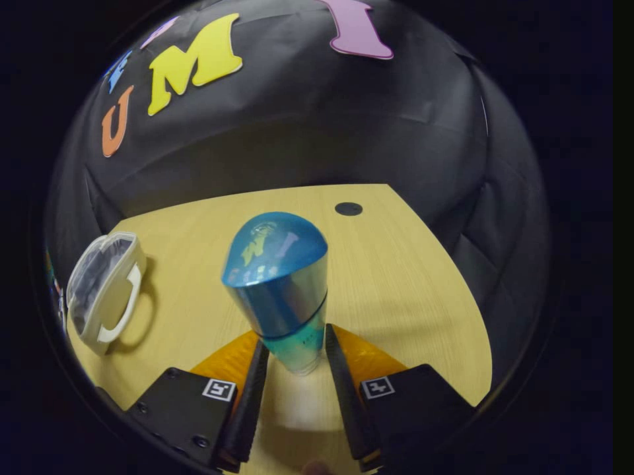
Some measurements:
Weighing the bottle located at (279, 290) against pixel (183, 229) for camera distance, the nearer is the bottle located at (279, 290).
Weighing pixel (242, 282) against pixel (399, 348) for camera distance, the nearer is pixel (242, 282).
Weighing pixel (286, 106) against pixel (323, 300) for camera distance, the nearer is pixel (323, 300).
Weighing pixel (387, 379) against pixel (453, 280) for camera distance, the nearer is pixel (387, 379).
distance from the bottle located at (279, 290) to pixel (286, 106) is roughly 47.5 cm
